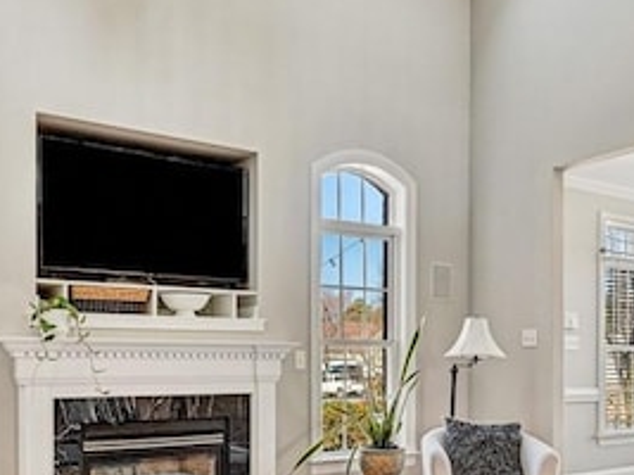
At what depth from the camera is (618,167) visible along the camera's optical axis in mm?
6619

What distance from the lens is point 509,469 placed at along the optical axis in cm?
429

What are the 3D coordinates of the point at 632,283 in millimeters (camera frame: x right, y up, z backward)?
(2982, -469, -7392)

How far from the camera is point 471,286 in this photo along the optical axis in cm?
570

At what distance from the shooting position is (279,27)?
16.6ft

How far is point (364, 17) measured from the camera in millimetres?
5442

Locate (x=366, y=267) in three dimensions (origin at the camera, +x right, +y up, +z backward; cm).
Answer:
(34, -22, -535)

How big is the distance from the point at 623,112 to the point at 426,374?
2.08m

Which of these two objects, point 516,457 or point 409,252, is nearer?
point 516,457

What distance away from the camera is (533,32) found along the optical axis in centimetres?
558

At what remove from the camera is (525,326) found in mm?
5306

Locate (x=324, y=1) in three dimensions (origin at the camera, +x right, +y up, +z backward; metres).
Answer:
(0.04, 1.51, -5.27)

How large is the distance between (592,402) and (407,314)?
8.25ft

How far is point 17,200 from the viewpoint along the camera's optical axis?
396 centimetres

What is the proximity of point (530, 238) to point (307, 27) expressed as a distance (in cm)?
205

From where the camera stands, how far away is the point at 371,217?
17.8 feet

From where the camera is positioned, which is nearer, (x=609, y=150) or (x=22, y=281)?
(x=22, y=281)

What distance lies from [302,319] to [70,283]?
1514 millimetres

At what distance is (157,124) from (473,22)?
2757mm

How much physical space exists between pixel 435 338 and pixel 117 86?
8.93 ft
